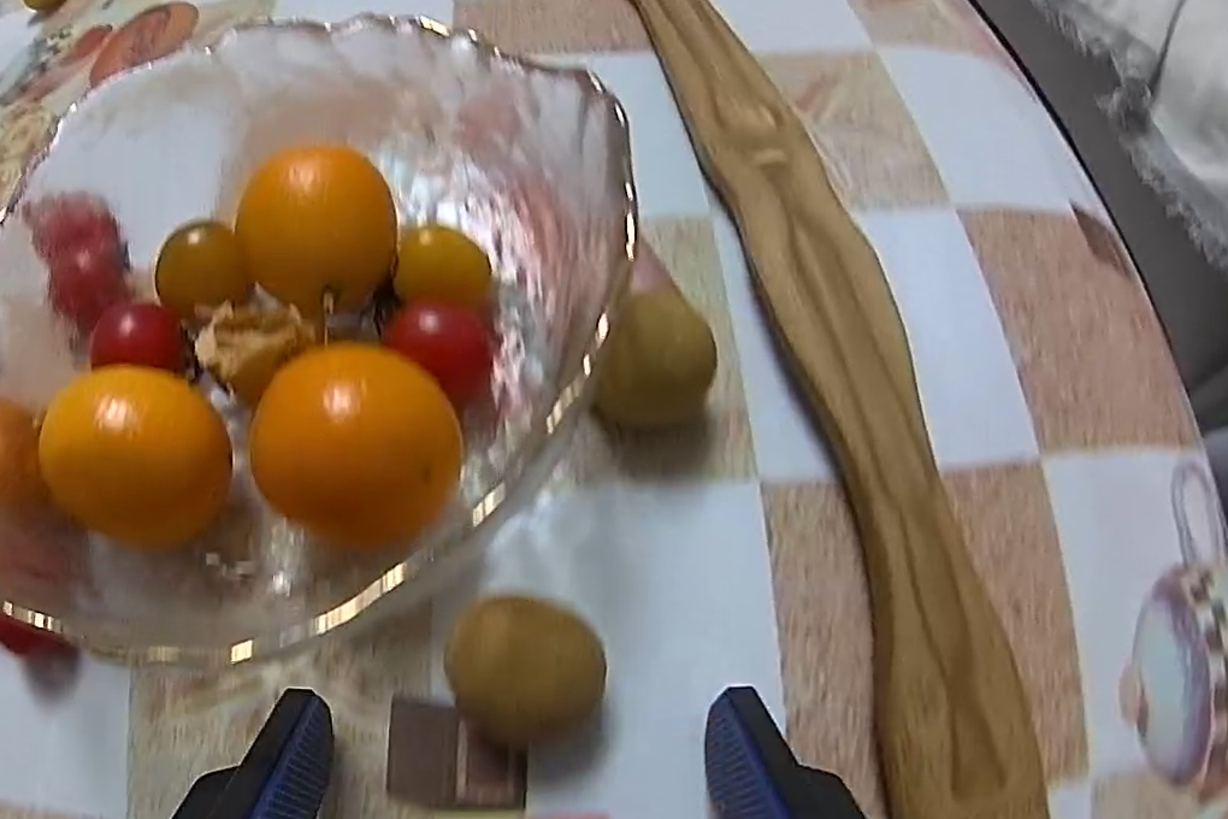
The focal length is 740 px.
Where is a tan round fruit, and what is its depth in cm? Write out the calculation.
Position in the image: (524, 664)
Endpoints: (444, 671), (606, 671)
Apparent size = 606 - 444 = 162 px
Real size ~ 2.5 cm
Depth = focal length * real size / apparent size = 740 * 2.5 / 162 = 11.4 cm
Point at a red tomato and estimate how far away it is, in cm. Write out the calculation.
Position in the image: (444, 337)
Endpoints: (404, 307), (491, 381)
Apparent size = sqrt((491 - 404)**2 + (381 - 307)**2) = 114 px
Real size ~ 2.0 cm
Depth = focal length * real size / apparent size = 740 * 2.0 / 114 = 13.0 cm
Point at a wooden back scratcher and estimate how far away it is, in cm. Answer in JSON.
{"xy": [952, 713], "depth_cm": 10.9}
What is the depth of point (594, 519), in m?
0.136
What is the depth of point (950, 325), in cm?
13.7
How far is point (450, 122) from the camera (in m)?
0.135
